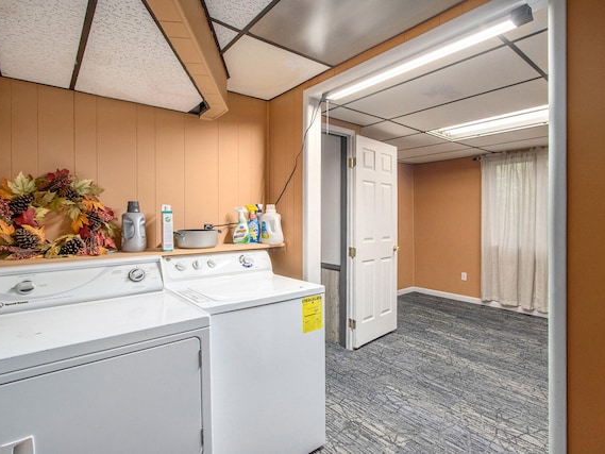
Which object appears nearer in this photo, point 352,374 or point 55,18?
point 55,18

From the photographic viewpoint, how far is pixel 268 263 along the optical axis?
2.18m

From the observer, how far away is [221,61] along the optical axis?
72.0 inches

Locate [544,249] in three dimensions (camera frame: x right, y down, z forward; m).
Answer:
(3.08, 0.28, 3.93)

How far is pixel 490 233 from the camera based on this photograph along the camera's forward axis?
4.39 metres

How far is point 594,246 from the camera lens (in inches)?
40.8

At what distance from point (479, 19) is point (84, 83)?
191cm

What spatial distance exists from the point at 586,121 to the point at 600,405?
95cm

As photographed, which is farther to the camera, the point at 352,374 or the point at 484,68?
the point at 352,374

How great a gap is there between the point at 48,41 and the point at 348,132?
2.29m

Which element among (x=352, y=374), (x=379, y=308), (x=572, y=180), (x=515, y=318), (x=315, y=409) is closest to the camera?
(x=572, y=180)

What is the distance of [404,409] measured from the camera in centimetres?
209

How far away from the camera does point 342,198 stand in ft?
10.3

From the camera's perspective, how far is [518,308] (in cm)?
419

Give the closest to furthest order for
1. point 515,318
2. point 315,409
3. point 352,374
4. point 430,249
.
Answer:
point 315,409 → point 352,374 → point 515,318 → point 430,249

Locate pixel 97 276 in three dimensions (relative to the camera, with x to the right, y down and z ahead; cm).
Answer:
(-97, 24, 151)

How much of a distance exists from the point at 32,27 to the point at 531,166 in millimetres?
4864

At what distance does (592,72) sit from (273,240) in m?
1.79

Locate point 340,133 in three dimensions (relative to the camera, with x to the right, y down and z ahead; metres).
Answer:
(0.37, -0.89, 3.00)

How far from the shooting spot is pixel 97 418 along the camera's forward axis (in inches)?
41.0

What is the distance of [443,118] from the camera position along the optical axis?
2825 millimetres

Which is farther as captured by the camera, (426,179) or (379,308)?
(426,179)

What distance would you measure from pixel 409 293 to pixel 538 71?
3872 mm
